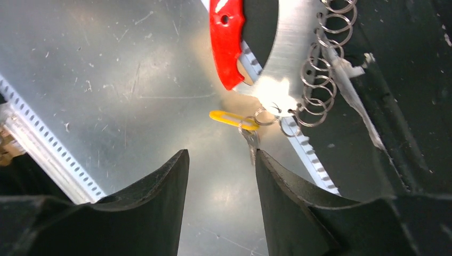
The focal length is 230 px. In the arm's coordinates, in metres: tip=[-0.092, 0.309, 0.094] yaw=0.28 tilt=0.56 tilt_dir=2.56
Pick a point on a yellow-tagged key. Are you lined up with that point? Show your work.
Yellow-tagged key: pixel (223, 117)
Where the gripper would land: (254, 110)
Gap right in the image ≈ -0.025 m
Gap up in the image ≈ -0.004 m
Image right, in the arm's axes = (cos(yaw), sin(yaw)) = (cos(0.28), sin(0.28)) = (0.961, 0.276)
Image up, in the arm's axes = (-sin(yaw), cos(yaw)) = (-0.276, 0.961)
Move = gap right × image right + gap up × image up = -0.025 × (0.961, 0.276) + (-0.004) × (-0.276, 0.961) = (-0.023, -0.011) m
Goal = tip + move = (-0.092, 0.309) + (-0.023, -0.011) = (-0.115, 0.298) m
Length of the move = √((-0.023)² + (-0.011)²) = 0.025 m
Lined up (within 0.02 m)? 0.025 ≥ 0.02, so no
